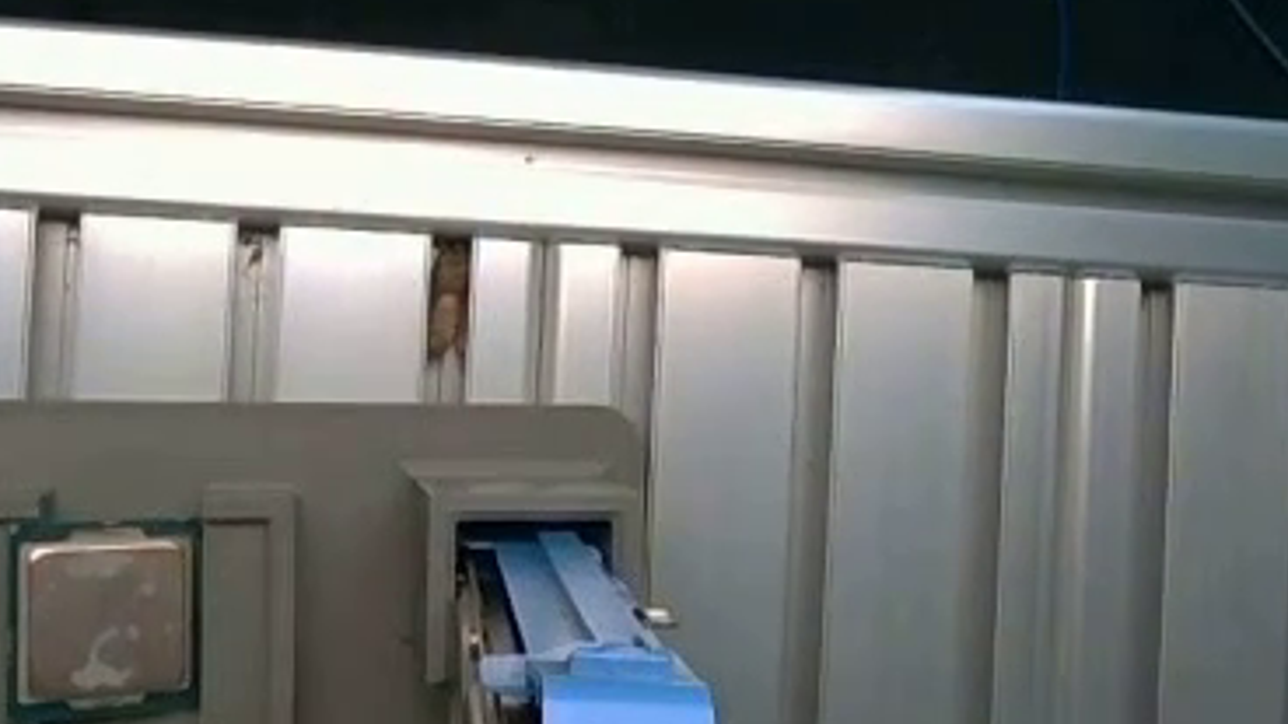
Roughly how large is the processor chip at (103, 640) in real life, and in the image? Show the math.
True size ≈ 3.6 cm
Opposite edges: (103, 526), (103, 711)
Size in the image = 711 - 526 = 185 px
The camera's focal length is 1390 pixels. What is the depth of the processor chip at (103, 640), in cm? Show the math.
Distance from the camera = focal length * true size / size in the image = 1390 * 3.6 / 185 = 27.0 cm
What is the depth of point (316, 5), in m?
1.124
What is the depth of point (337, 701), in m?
0.276
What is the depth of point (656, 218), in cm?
29.9
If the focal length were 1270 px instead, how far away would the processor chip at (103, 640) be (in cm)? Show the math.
Distance from the camera = focal length * true size / size in the image = 1270 * 3.6 / 185 = 24.7 cm
